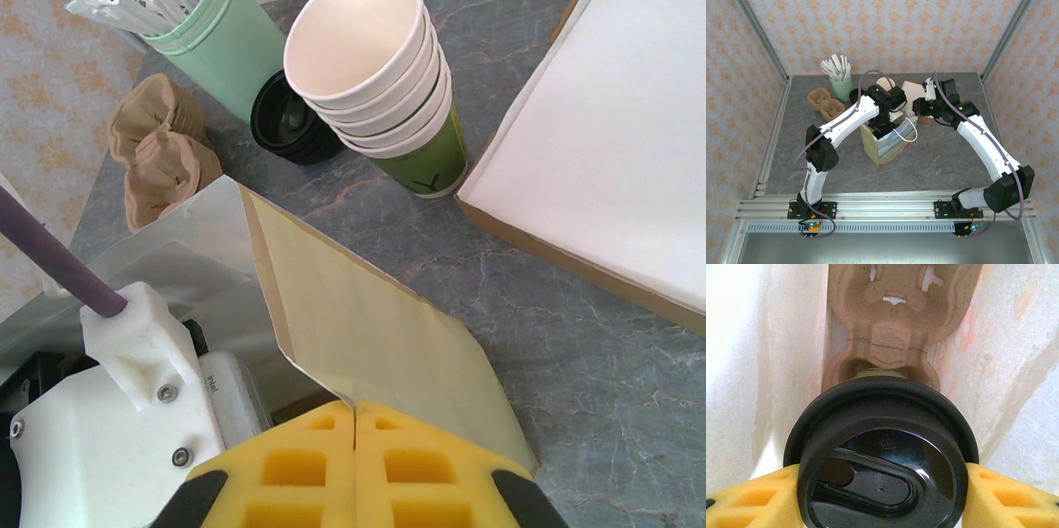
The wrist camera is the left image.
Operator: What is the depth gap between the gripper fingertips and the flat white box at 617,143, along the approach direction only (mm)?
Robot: 221 millimeters
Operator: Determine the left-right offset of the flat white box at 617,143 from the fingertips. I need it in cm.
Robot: 17.2 centimeters to the right
